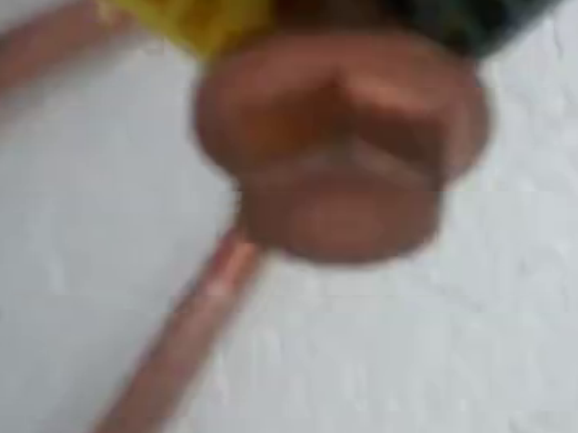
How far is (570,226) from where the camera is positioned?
25.8 centimetres

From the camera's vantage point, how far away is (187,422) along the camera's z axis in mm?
279

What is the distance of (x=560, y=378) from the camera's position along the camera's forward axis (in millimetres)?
261

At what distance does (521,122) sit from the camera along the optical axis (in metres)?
0.26

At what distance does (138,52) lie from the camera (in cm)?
27.2

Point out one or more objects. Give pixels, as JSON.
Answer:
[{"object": "copper bolt", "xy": [340, 145]}]

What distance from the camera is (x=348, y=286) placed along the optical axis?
0.27 m

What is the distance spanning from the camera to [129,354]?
27.9 cm

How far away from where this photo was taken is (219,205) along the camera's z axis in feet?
0.89
